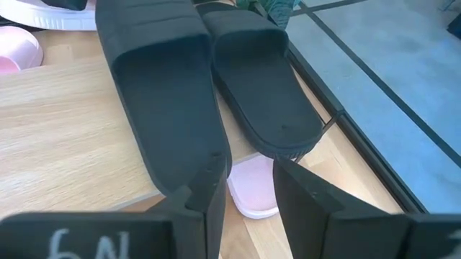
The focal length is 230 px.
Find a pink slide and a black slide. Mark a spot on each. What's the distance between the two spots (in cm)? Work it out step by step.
Pink slide: at (21, 52), depth ≈ 42.1 cm
Black slide: at (274, 112), depth ≈ 22.8 cm
Gap across the image ≈ 44.4 cm
Depth gap = 42.1 − 22.8 = 19.3 cm
Distance = √(gap across the image² + depth gap²) = √(44.4² + 19.3²) = 48.4 cm
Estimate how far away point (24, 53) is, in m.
0.425
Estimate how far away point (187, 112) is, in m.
0.214
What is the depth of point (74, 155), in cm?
22.2
